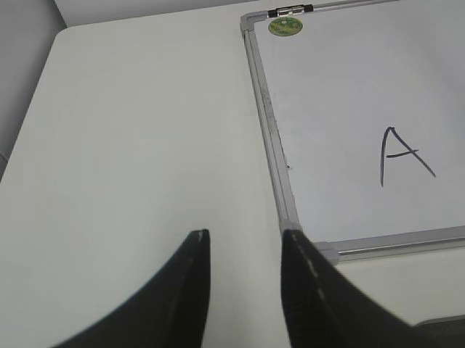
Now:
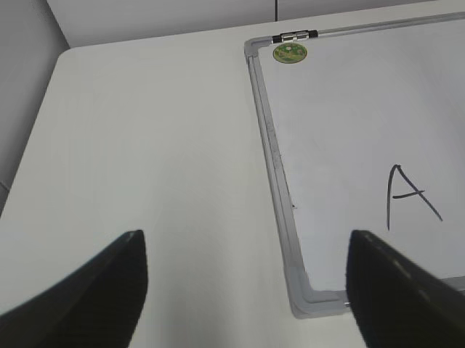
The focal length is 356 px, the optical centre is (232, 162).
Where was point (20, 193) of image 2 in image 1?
[18, 160]
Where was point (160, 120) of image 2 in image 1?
[156, 91]
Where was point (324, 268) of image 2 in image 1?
[318, 222]
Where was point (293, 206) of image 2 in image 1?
[288, 167]
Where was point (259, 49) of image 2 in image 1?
[255, 23]
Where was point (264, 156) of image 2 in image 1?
[260, 122]
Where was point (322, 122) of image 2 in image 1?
[317, 90]
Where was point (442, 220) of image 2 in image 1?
[435, 177]
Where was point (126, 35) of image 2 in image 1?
[123, 15]
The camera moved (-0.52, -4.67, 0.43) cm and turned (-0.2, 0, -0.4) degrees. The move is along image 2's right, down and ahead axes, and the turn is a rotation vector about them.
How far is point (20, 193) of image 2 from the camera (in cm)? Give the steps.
Same point in image 1: (18, 160)
Lens distortion: small
Corrected for the turn = (18, 160) rotated by (0.2, 0, 0.4) degrees = (18, 157)
Shift in y = 157 − 193 = -36 px
Pixels from centre = 157 − 162 = -5 px
Depth = (focal length × move down − pixels from centre × move ahead) / shift = (356 × (-4.67) − (-5) × 0.43) / (-36) = (-1662.52 − (-2.15)) / (-36) = -1660.37 / (-36) = 46.1 cm
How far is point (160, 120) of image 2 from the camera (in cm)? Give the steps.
Same point in image 1: (156, 91)
Lens distortion: small
Corrected for the turn = (156, 91) rotated by (0.2, 0, 0.4) degrees = (156, 89)
Shift in y = 89 − 120 = -31 px
Pixels from centre = 89 − 162 = -73 px
Depth = (focal length × move down − pixels from centre × move ahead) / shift = (356 × (-4.67) − (-73) × 0.43) / (-31) = (-1662.52 − (-31.39)) / (-31) = -1631.13 / (-31) = 52.6 cm
